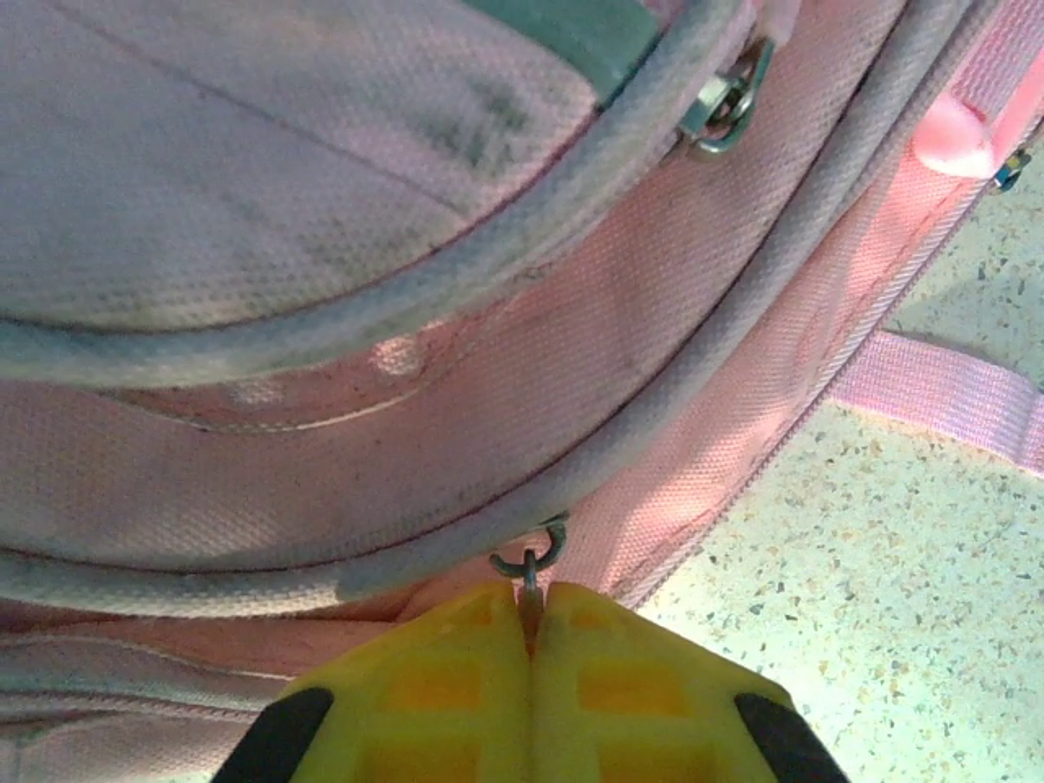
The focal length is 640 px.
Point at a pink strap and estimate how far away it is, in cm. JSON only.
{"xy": [904, 379], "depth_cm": 19.3}
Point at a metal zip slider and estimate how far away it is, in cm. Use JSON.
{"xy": [715, 123], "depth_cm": 7.9}
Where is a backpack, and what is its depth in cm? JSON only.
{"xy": [385, 286], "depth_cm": 6.8}
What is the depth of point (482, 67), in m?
0.07
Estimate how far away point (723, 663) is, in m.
0.07
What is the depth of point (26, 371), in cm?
6.4
